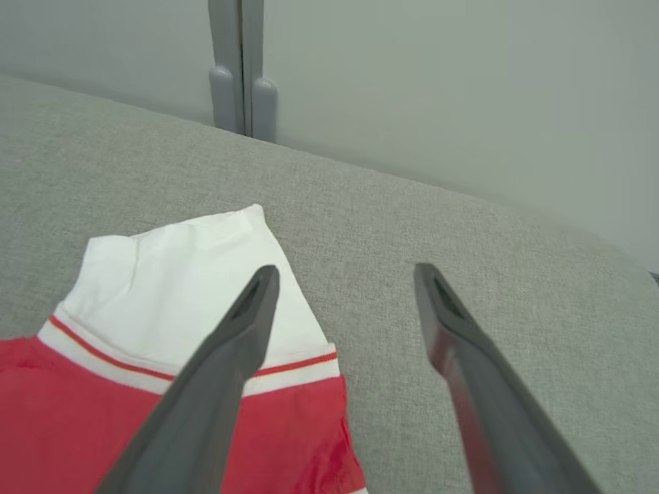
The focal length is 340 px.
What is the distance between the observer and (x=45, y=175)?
227 millimetres

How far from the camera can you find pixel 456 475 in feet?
0.635

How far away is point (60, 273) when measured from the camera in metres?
0.196

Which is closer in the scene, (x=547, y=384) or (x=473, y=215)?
(x=547, y=384)

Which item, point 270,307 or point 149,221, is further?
point 149,221

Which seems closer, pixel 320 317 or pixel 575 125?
pixel 320 317

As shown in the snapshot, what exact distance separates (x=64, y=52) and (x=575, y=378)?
811 mm

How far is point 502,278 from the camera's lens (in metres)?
0.276

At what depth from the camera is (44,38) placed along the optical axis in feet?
1.737

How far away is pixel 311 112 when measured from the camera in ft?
1.842

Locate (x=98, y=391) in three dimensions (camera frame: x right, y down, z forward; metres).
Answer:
(-0.119, 0.074, 0.171)

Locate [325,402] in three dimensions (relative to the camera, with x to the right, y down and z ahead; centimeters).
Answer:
(-0.3, 8.8, 19.1)

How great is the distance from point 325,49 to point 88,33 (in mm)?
374

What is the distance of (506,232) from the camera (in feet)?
1.019

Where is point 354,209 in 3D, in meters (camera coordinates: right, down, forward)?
(0.021, -0.031, 0.278)

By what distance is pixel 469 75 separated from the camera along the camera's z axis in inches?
18.09

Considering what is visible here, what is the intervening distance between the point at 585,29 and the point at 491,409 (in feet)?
1.677

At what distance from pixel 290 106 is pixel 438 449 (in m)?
0.523

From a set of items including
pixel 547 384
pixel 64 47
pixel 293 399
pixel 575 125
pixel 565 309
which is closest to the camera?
pixel 293 399

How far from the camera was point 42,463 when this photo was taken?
149mm

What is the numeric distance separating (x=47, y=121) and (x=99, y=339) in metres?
0.190

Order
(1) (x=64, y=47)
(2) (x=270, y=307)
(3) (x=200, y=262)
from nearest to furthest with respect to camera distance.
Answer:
1. (2) (x=270, y=307)
2. (3) (x=200, y=262)
3. (1) (x=64, y=47)

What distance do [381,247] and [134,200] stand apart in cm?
18.1
